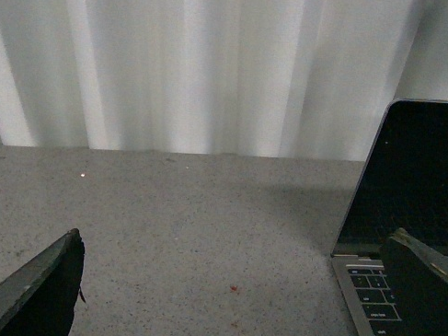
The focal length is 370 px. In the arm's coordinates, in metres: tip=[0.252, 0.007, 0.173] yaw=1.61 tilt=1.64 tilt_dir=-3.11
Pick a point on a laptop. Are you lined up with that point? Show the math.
Laptop: pixel (421, 189)
Where the gripper would land if lowered vertically: below the picture
Error right in the picture ≈ 0.218 m
Error up in the picture ≈ 0.236 m
Picture right, in the arm's axes = (cos(yaw), sin(yaw)) = (cos(1.61), sin(1.61)) = (-0.039, 0.999)
Picture up, in the arm's axes = (-sin(yaw), cos(yaw)) = (-0.999, -0.039)
Move = error right × picture right + error up × picture up = 0.218 × (-0.039, 0.999) + 0.236 × (-0.999, -0.039) = (-0.244, 0.209) m
New position = tip + move = (0.252, 0.007) + (-0.244, 0.209) = (0.008, 0.216) m
Length of the move = √((-0.244)² + 0.209²) = 0.321 m
Lined up (within 0.02 m)? 0.321 ≥ 0.02, so no
